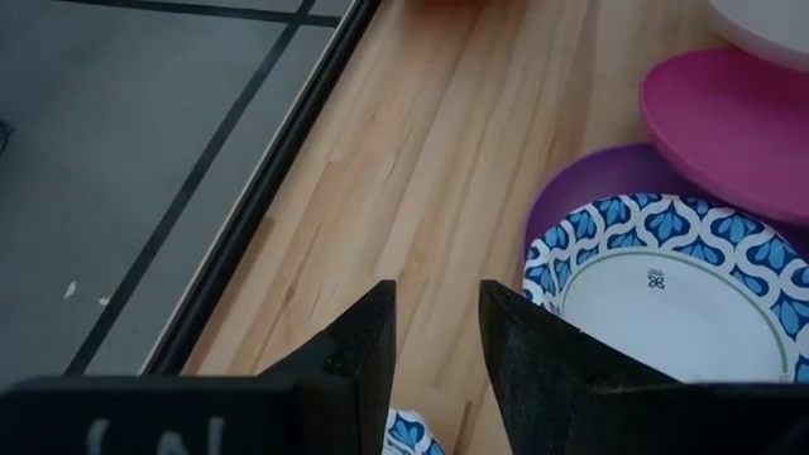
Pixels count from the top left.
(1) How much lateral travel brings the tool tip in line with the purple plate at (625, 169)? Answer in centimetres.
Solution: right by 16.7
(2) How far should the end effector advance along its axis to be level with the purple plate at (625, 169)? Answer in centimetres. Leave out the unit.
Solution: 23.4
